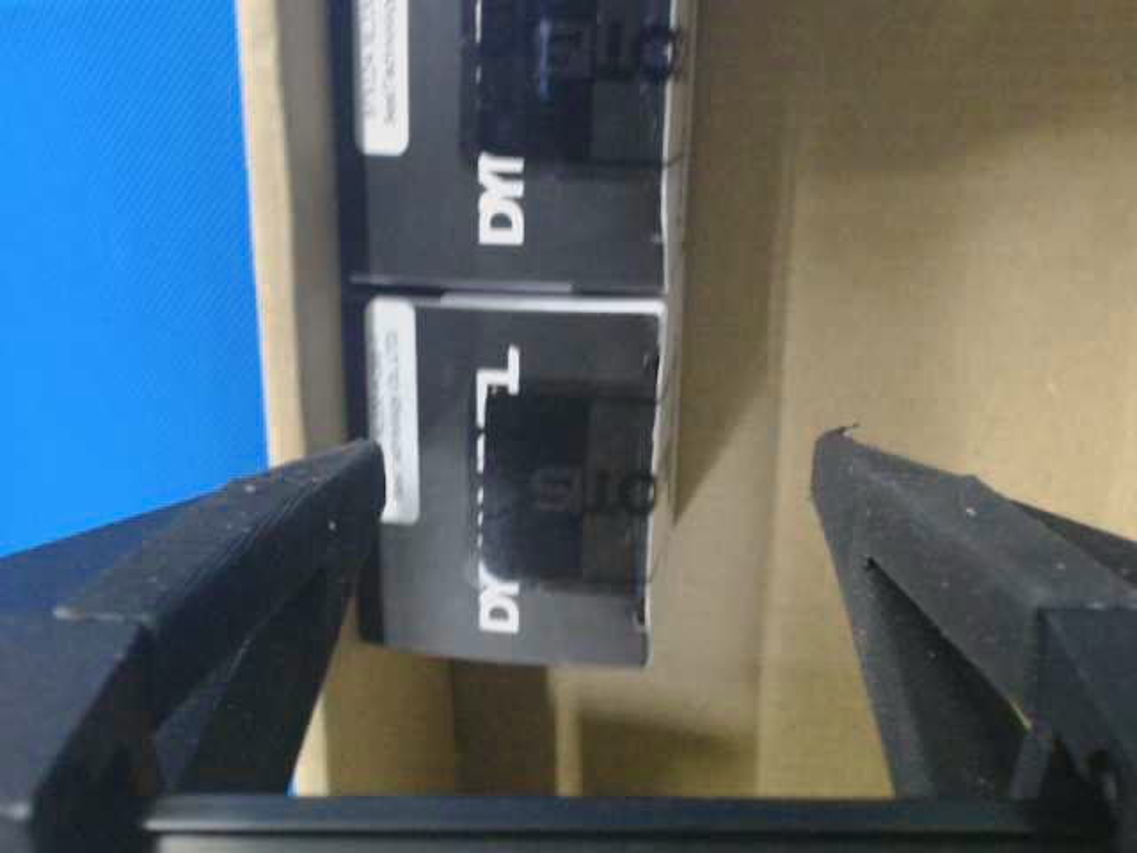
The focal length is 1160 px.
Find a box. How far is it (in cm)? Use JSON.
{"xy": [519, 413], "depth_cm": 17.4}
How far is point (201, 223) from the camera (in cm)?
22.7
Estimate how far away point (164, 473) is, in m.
0.246
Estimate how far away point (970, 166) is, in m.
0.205
